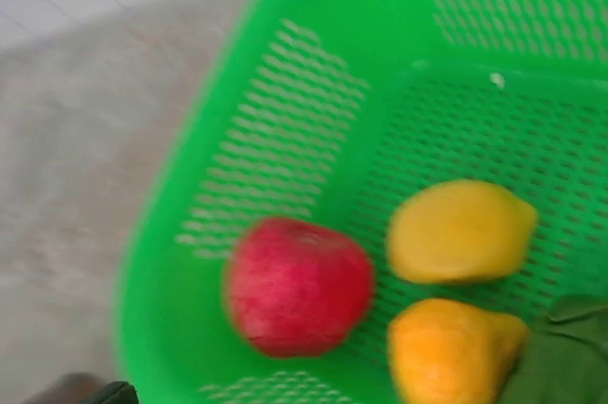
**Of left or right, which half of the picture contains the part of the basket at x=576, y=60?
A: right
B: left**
A: right

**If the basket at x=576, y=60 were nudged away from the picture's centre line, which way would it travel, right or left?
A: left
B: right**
B: right

